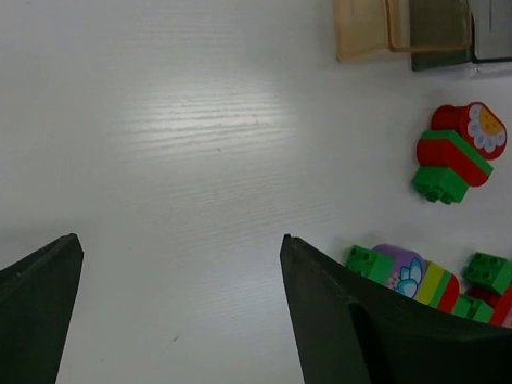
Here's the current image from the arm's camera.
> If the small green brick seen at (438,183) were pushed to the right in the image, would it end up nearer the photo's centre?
no
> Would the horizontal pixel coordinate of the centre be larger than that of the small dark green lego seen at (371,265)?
no
